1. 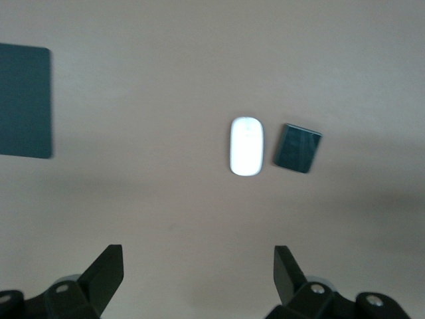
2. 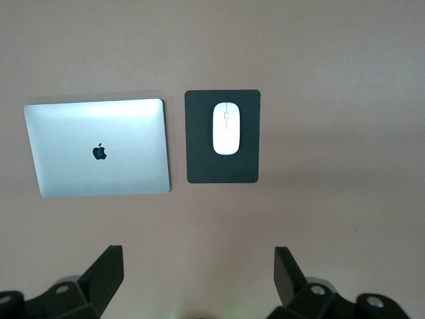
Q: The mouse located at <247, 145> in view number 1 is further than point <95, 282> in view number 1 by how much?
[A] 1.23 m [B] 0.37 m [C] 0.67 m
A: [B] 0.37 m
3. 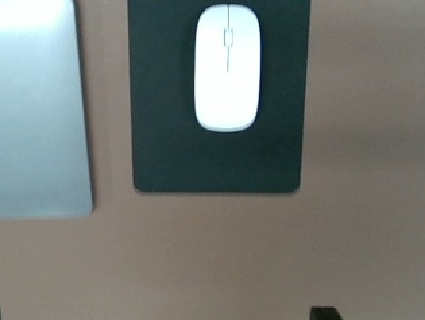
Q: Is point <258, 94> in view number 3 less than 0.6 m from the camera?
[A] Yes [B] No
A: [A] Yes
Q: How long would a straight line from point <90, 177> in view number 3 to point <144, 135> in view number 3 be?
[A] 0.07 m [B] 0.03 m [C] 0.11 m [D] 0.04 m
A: [A] 0.07 m
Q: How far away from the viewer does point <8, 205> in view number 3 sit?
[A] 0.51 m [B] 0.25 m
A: [A] 0.51 m
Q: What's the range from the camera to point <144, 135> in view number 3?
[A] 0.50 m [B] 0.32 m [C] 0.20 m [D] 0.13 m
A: [A] 0.50 m
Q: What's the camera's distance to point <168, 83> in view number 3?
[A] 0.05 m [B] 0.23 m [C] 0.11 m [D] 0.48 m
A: [D] 0.48 m
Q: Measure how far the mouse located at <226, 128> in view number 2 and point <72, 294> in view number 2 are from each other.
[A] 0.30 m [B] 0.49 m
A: [B] 0.49 m
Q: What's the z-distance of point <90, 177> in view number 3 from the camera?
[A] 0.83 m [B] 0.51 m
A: [B] 0.51 m
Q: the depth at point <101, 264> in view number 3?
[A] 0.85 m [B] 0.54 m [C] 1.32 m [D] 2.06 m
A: [B] 0.54 m
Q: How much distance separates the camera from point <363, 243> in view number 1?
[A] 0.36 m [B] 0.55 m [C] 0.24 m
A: [B] 0.55 m
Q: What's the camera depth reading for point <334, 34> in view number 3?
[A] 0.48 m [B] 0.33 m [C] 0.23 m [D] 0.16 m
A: [A] 0.48 m
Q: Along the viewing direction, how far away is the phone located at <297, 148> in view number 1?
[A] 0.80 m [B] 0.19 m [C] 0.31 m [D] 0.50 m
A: [D] 0.50 m
